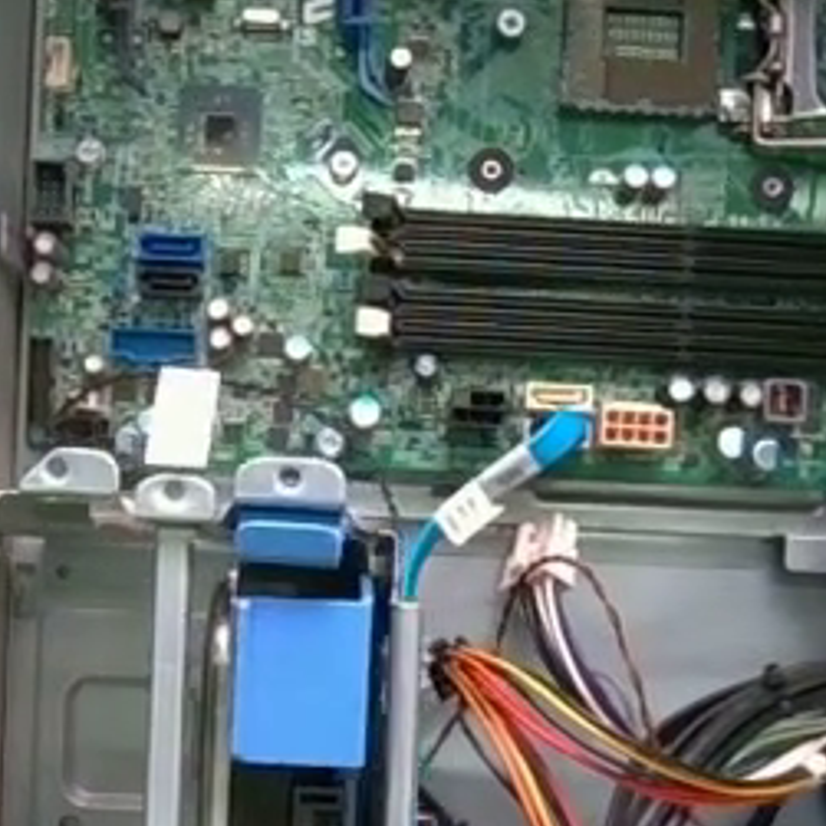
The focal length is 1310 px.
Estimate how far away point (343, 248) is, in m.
0.326
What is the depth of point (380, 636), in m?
0.216
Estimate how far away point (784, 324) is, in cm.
34.4
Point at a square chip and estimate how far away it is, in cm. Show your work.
Location: (646, 18)
Edges: (568, 31), (719, 43)
Apparent span = sqrt((719 - 568)^2 + (43 - 31)^2) = 151 px
True span: about 4.0 cm
Distance from the camera = focal length * true span / apparent span = 1310 * 4.0 / 151 = 34.7 cm
